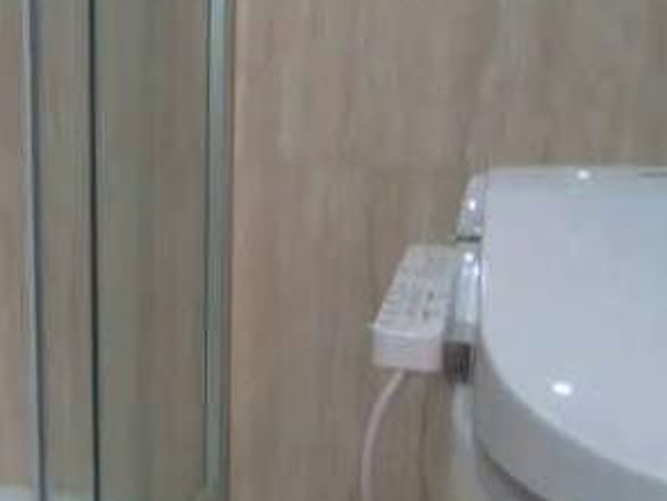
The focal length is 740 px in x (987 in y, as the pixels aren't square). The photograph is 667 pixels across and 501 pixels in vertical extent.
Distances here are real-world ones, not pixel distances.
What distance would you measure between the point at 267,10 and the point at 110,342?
440mm

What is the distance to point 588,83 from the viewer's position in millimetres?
1020

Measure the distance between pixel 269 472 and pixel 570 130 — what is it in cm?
56.6

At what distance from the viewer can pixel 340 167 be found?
1081mm

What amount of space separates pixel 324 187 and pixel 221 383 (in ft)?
0.901

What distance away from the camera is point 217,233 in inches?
43.77

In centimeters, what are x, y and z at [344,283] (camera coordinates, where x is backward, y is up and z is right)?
(-108.8, -3.8, 1.4)

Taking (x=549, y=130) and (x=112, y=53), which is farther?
(x=549, y=130)

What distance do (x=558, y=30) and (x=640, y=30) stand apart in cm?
10.0

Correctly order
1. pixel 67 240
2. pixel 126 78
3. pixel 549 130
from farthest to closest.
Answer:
pixel 549 130
pixel 126 78
pixel 67 240

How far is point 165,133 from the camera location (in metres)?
0.999

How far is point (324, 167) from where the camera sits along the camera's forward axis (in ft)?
3.560

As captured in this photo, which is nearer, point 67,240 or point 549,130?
point 67,240

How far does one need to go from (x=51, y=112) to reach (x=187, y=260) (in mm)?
338

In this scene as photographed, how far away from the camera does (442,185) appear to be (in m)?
1.057

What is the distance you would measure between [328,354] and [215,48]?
372 millimetres

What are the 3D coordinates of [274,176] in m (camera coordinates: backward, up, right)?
(-1.099, 0.079, -0.089)

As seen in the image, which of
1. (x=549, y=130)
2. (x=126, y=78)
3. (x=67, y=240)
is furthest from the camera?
(x=549, y=130)

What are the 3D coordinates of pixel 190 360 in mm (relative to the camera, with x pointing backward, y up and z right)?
(-1073, -122, -213)

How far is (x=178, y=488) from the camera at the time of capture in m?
1.031

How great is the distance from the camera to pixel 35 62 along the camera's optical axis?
2.379 feet

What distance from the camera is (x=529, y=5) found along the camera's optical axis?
102.8 cm

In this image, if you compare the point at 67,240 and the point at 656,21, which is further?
the point at 656,21
